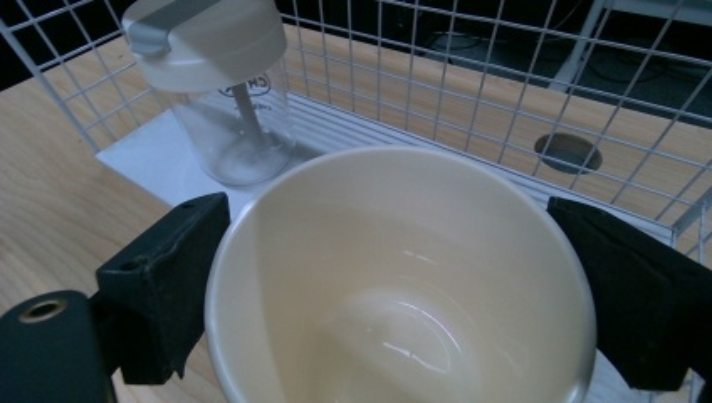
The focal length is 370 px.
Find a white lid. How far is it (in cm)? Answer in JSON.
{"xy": [209, 42], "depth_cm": 17.5}
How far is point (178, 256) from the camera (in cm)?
7.0
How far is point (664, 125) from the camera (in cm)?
30.4
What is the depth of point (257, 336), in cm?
8.4
